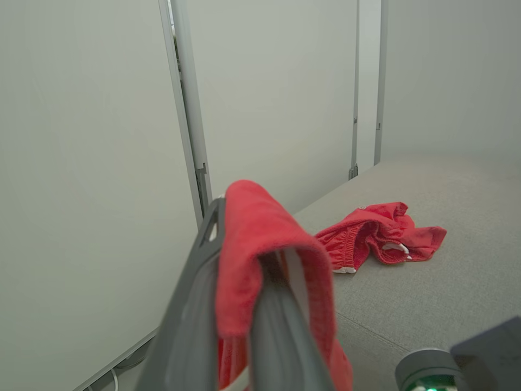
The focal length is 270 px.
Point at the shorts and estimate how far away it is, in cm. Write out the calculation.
Location: (380, 239)
Edges: (375, 204), (386, 264)
Span in pixels = √((386 - 375)² + (264 - 204)²) = 61 px
Real span ≈ 11.2 cm
Depth = focal length · real span / span in pixels = 270 · 11.2 / 61 = 49.6 cm
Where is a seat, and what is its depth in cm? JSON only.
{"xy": [477, 260], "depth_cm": 44.9}
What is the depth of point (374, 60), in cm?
124.4
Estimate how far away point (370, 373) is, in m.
0.372
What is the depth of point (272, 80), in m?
0.920
